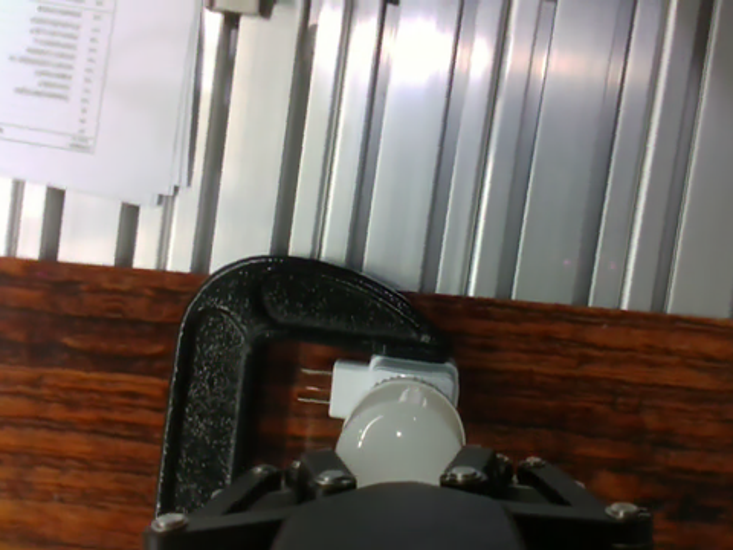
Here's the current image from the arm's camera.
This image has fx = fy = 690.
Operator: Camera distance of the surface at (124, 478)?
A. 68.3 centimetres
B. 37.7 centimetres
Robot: B.
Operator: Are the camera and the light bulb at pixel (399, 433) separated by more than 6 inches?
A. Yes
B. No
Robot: A.
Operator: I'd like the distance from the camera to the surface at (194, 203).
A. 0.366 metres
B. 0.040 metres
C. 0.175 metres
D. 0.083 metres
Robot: A.
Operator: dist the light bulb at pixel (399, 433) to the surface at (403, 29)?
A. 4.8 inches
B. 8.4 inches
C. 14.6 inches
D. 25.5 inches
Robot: B.
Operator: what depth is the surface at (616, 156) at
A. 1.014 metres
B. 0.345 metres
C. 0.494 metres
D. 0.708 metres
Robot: B.
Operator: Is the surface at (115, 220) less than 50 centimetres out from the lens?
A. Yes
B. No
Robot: A.
